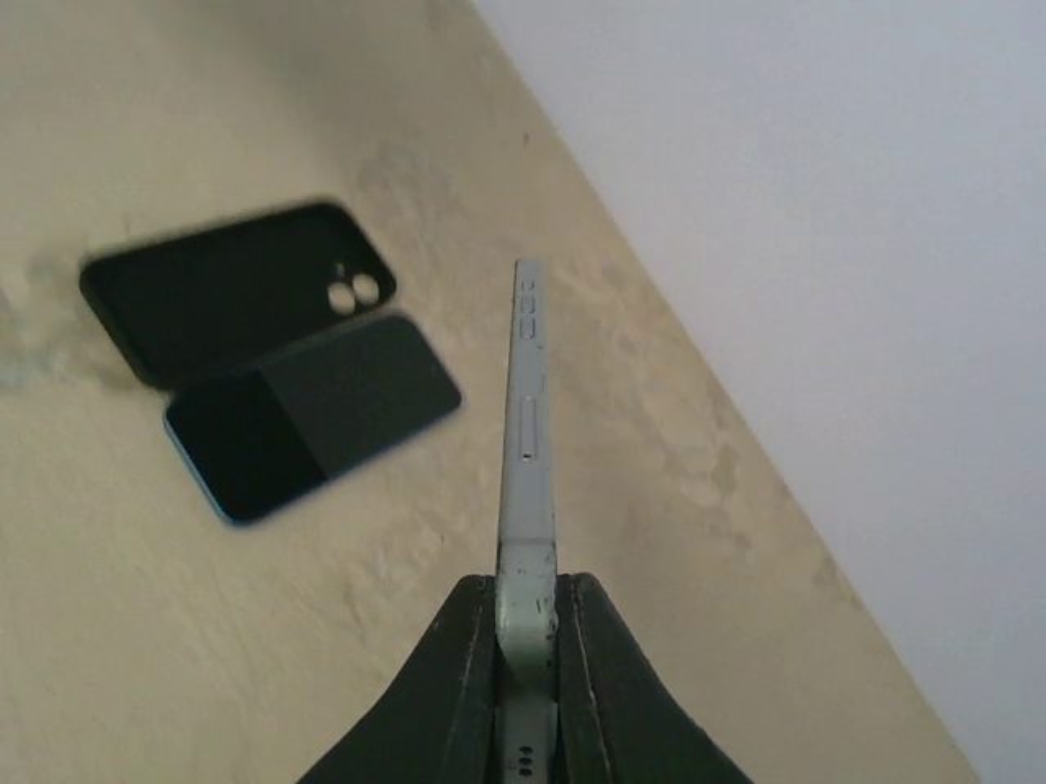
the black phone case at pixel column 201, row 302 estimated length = 15.3 cm.
